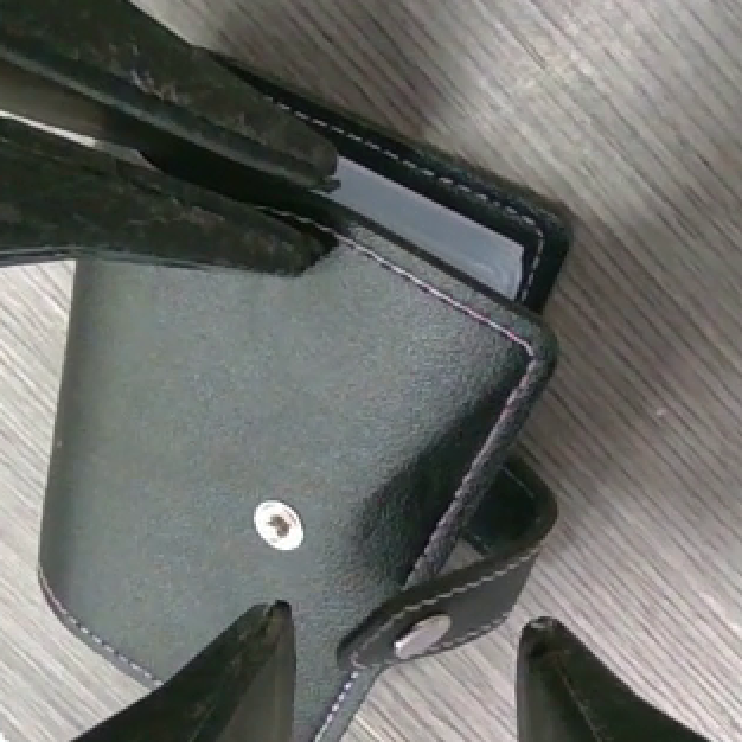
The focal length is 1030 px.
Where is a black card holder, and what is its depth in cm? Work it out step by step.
Pixel: (290, 408)
Edge pixels: (70, 330), (536, 547)
Size in pixels = sqrt((536 - 70)^2 + (547 - 330)^2) = 514 px
True size: about 8.4 cm
Depth = focal length * true size / size in pixels = 1030 * 8.4 / 514 = 16.8 cm
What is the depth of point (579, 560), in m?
0.18
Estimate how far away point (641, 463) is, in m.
0.17
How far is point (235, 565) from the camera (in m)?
0.17
